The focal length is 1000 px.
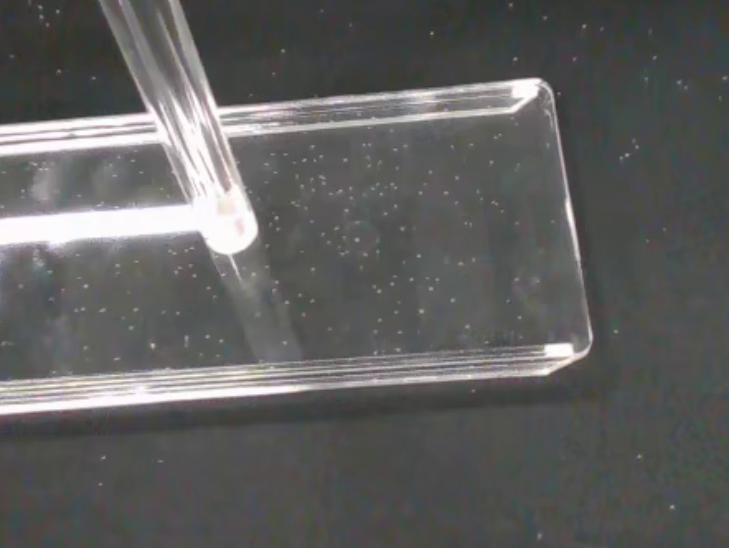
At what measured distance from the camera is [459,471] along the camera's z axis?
0.260 metres

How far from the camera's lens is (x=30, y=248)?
0.997 feet

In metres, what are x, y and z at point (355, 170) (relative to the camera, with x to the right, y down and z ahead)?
(-0.003, -0.032, 0.307)

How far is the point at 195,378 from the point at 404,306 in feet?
0.201

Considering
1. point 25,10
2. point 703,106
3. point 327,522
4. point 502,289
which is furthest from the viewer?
point 25,10

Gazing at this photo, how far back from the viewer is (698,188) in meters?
0.295

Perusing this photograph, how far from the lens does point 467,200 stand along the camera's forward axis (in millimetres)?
297

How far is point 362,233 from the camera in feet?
0.968

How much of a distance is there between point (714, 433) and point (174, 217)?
164 millimetres

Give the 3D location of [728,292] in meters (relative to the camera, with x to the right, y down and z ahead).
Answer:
(0.099, 0.005, 0.278)

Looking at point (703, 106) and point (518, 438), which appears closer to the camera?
point (518, 438)

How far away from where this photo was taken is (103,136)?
323mm

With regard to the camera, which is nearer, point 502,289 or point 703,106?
point 502,289

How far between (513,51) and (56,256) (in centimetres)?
15.9

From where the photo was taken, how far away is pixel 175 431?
27.3 centimetres

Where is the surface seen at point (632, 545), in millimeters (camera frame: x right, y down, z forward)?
(64, 65, 246)

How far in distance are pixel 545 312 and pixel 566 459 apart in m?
0.041

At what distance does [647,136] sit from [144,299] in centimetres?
15.8

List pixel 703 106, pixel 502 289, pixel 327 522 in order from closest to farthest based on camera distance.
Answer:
1. pixel 327 522
2. pixel 502 289
3. pixel 703 106

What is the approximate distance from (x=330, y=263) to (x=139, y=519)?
0.286 feet

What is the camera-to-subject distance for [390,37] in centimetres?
33.8

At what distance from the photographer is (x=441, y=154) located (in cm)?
30.7

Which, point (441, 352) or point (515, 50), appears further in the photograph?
point (515, 50)
